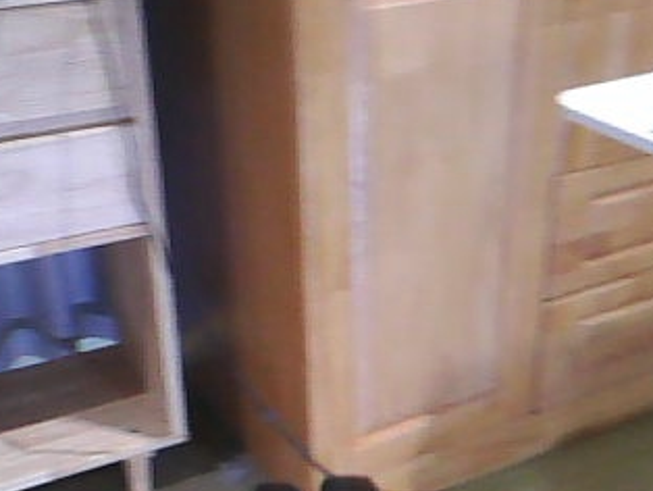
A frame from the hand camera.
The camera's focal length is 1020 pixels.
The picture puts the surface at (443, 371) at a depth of 1.46 meters.
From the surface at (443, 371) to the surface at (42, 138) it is 0.64 meters.
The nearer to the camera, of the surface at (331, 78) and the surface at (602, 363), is the surface at (331, 78).
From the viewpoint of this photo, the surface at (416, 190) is 1.31 meters away.
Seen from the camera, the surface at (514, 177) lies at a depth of 1.38 meters.
